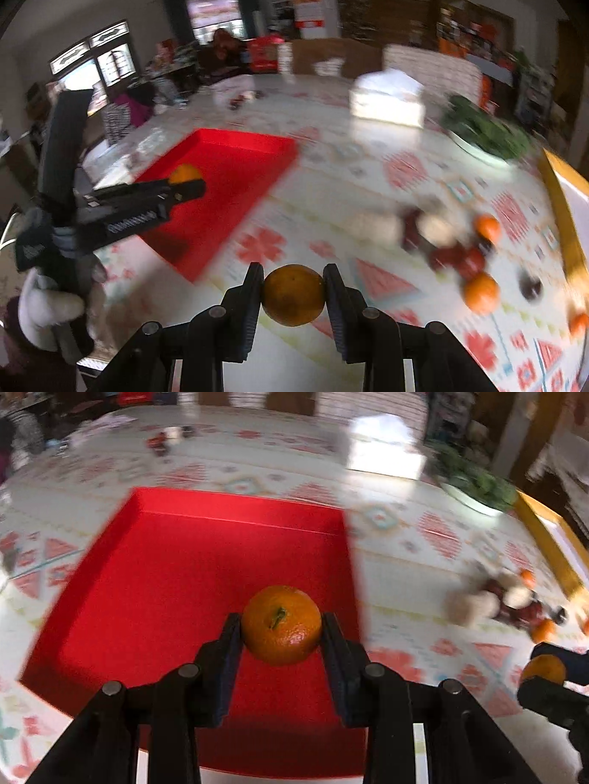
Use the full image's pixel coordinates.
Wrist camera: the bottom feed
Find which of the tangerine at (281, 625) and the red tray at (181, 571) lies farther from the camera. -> red tray
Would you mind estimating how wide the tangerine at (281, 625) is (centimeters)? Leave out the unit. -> 3.5
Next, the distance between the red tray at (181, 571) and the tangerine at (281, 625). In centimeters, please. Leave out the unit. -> 14.6
